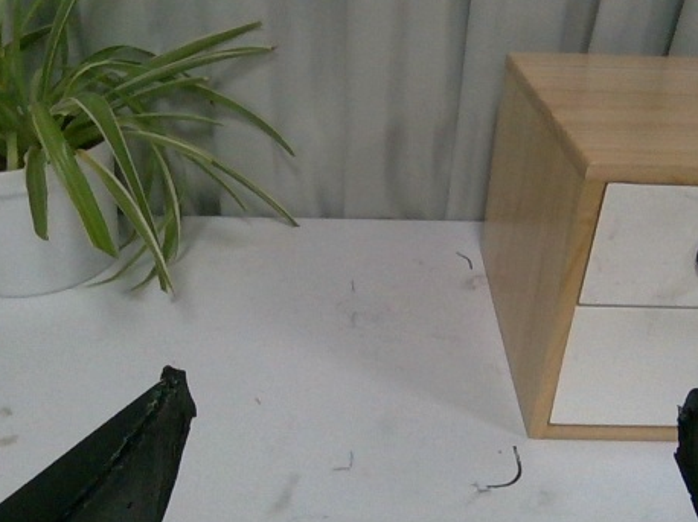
white pot position in the image	x=6, y=224
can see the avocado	false
distance between the point at x=275, y=20 and the drawer at x=660, y=239	42 centimetres
